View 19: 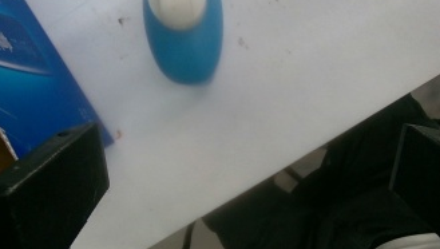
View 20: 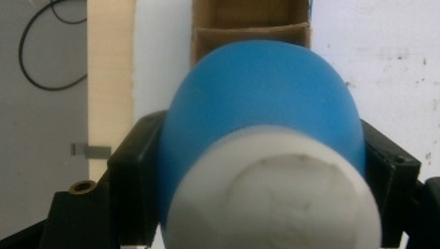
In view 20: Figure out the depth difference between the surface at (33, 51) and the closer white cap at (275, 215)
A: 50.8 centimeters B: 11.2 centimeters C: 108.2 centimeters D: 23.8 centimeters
C: 108.2 centimeters
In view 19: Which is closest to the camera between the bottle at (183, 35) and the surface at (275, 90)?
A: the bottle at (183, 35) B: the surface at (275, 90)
A: the bottle at (183, 35)
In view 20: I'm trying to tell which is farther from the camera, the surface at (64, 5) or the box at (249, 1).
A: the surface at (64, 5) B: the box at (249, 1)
A: the surface at (64, 5)
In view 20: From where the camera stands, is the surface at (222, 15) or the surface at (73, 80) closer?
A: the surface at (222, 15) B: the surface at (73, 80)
A: the surface at (222, 15)
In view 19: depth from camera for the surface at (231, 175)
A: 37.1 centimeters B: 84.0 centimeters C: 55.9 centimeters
A: 37.1 centimeters
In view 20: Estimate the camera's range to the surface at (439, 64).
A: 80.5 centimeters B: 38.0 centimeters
B: 38.0 centimeters
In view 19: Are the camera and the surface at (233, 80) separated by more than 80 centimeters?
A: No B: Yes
A: No
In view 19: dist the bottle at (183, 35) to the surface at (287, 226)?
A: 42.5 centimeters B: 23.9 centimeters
A: 42.5 centimeters
